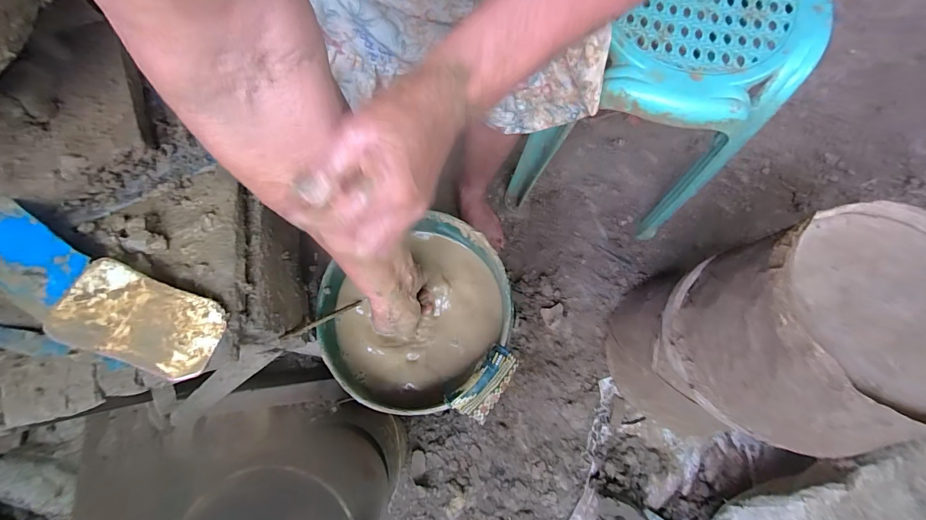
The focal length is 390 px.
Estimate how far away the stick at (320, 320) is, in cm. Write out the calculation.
Endpoints: (279, 339), (362, 301)
Actual size ≈ 9.1 cm
Apparent size = sqrt((362 - 279)^2 + (339 - 301)^2) = 91 px
Depth = focal length * actual size / apparent size = 390 * 9.1 / 91 = 39.0 cm
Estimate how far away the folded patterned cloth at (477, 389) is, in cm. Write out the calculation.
Endpoints: (506, 347), (461, 414)
Actual size ≈ 7.6 cm
Apparent size = sqrt((506 - 461)^2 + (414 - 347)^2) = 81 px
Depth = focal length * actual size / apparent size = 390 * 7.6 / 81 = 36.6 cm
